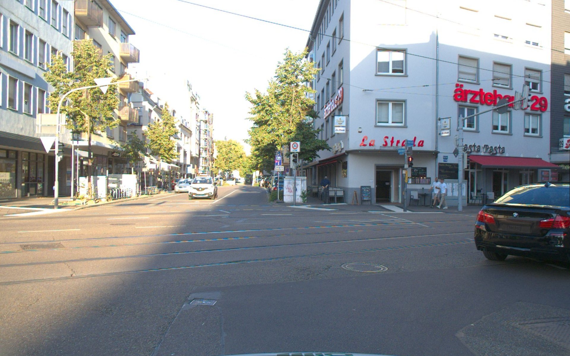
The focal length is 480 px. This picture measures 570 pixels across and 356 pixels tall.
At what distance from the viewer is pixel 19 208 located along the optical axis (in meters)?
22.5

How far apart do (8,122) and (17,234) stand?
57.5 feet

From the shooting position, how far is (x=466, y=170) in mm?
31958

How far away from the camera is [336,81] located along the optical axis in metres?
36.1

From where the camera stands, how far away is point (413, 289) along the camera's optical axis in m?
6.62

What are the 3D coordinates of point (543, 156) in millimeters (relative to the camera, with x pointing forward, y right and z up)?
(35451, 18744, 1326)

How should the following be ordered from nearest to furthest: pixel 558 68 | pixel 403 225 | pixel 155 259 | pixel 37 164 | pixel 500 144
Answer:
pixel 155 259
pixel 403 225
pixel 37 164
pixel 500 144
pixel 558 68

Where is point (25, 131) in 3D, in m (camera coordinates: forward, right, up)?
(28.80, -15.88, 2.50)

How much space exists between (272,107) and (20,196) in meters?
16.5

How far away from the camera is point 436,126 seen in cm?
3060

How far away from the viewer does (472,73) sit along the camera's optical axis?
32336 mm

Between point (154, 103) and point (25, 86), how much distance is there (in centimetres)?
3688

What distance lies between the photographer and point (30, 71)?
95.5 ft

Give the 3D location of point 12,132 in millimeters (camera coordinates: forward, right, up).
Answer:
(27301, -15768, 2319)

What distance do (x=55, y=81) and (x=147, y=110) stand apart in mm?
33248

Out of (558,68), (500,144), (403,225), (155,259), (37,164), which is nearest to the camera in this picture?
(155,259)

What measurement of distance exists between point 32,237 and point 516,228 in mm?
10700

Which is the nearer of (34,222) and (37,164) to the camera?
(34,222)

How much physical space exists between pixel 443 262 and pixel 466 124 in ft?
83.5

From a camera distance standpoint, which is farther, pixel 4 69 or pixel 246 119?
pixel 246 119

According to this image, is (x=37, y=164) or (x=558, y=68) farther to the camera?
(x=558, y=68)

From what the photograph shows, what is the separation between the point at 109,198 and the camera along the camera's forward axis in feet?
98.0

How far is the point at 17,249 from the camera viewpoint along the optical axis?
9797 millimetres
